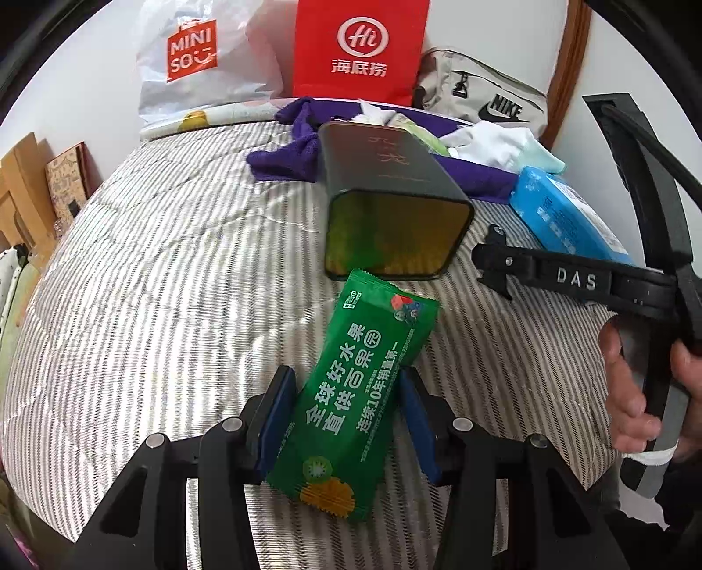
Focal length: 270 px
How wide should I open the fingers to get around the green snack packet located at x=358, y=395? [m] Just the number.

0.042

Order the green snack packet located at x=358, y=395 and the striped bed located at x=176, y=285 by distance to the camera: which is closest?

green snack packet

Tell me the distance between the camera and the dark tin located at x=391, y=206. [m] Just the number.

0.123

